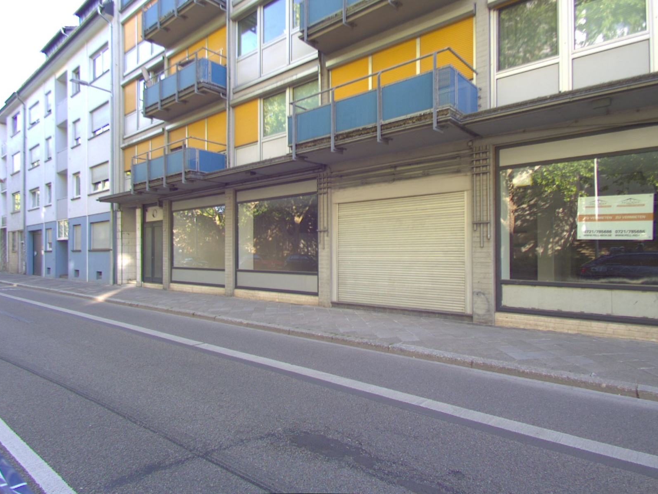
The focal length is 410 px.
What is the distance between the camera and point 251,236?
44.3ft

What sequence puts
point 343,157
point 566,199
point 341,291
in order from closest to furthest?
1. point 343,157
2. point 341,291
3. point 566,199

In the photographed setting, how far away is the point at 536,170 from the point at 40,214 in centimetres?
2876

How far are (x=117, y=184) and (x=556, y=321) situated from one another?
58.5 feet

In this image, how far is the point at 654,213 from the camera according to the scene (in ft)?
21.6

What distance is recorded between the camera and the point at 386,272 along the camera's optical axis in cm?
954

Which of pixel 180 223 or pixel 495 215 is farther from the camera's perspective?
pixel 180 223

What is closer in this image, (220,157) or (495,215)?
(495,215)

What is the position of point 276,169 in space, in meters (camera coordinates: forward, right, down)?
(10.95, -1.42, -2.02)

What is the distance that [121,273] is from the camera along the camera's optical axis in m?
18.0

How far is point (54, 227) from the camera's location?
946 inches

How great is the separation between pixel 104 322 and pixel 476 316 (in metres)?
8.24

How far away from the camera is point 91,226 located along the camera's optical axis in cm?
2051

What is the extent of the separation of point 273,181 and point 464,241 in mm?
5755

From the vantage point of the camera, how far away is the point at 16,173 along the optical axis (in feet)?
97.9

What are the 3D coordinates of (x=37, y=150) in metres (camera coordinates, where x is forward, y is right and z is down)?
(26.70, -19.61, -6.29)

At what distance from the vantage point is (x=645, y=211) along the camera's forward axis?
665 centimetres

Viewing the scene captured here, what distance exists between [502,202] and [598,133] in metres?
1.80

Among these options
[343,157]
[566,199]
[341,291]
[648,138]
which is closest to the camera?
[648,138]

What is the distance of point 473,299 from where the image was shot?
8243 millimetres

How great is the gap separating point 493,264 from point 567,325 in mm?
1554

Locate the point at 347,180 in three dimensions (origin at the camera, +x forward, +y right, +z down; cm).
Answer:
(1022, 46, -160)
